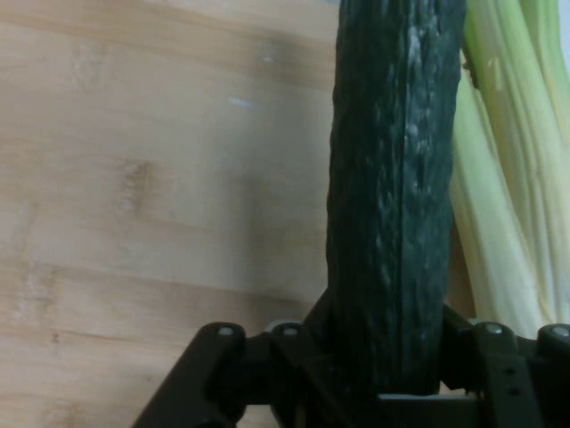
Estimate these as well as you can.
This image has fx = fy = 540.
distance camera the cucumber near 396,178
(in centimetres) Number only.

12.9

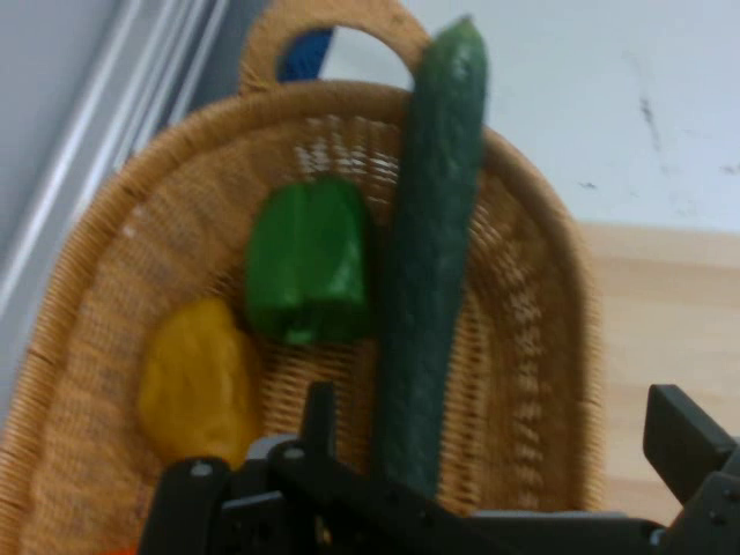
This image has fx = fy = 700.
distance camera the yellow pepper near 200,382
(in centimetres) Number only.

33.4

